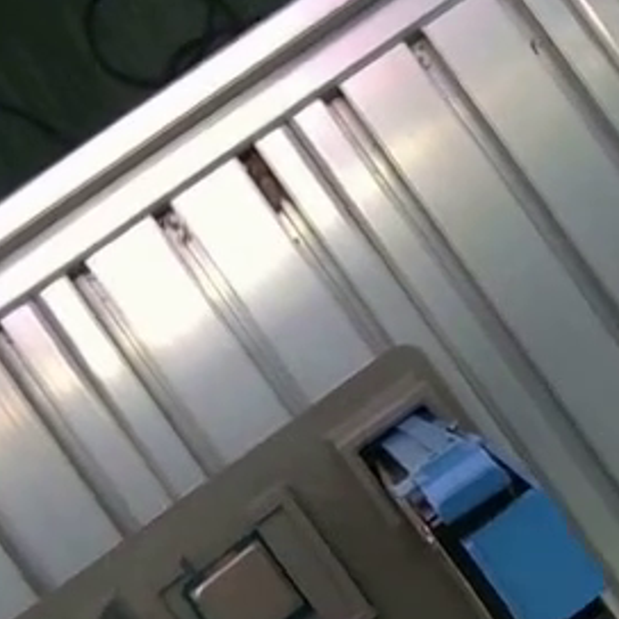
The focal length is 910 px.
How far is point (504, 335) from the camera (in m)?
0.35
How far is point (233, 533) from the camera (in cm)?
33.6
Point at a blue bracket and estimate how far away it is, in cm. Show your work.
Location: (506, 522)
Endpoints: (460, 545), (532, 478)
Apparent size = √((532 − 460)² + (545 − 478)²) = 98 px
Physical size ≈ 2.1 cm
Depth = focal length × physical size / apparent size = 910 × 2.1 / 98 = 19.5 cm
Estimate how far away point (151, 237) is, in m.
0.35
